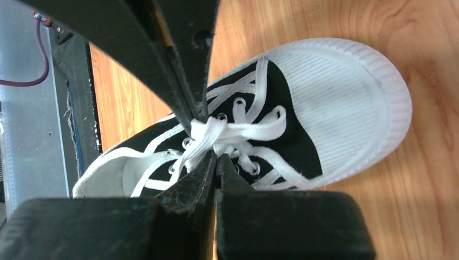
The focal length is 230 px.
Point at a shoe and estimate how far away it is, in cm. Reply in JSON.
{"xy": [311, 110], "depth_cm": 12.2}
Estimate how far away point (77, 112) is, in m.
0.377
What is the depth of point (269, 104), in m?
0.137
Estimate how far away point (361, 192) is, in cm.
14.7
